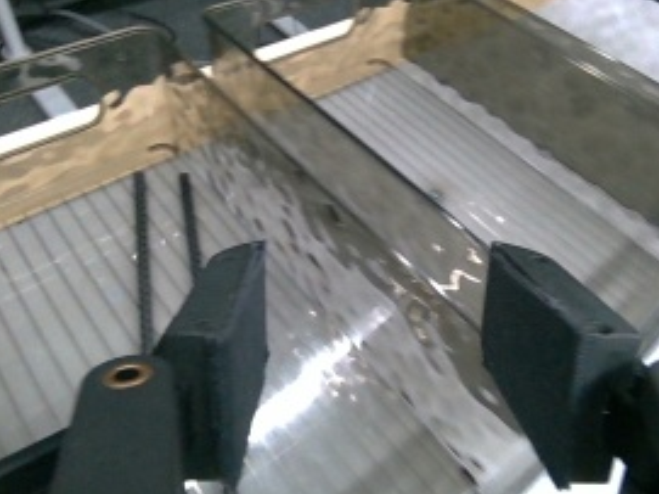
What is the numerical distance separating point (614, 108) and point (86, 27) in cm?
171.9

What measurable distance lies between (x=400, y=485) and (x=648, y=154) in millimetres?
221

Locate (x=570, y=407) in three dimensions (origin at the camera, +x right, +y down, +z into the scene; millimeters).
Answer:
(33, 22, 72)

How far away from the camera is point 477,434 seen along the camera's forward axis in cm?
20.6

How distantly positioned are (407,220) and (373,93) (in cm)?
18.2

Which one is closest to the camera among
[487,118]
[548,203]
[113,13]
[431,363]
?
[431,363]

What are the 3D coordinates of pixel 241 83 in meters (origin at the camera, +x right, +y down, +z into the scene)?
(-0.046, -0.086, 0.280)

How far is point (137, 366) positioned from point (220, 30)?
248mm

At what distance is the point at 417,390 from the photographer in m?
0.22

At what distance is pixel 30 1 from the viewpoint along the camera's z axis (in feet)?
5.47

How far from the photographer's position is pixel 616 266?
297mm

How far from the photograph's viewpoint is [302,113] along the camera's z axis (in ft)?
0.81

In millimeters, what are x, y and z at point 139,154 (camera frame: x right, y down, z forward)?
(-109, -53, 304)

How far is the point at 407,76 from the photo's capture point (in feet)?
1.29

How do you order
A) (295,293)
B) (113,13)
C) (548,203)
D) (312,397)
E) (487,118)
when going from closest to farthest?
(312,397) < (295,293) < (548,203) < (487,118) < (113,13)

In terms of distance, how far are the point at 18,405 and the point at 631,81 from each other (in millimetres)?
334

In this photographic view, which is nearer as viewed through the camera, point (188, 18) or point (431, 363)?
point (431, 363)

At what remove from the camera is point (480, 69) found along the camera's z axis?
35.2 centimetres

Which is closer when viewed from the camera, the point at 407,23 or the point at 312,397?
the point at 312,397

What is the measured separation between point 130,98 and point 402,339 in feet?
0.62

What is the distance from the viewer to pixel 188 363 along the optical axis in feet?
0.24

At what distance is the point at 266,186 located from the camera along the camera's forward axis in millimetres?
246

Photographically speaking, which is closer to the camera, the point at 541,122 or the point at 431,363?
the point at 431,363
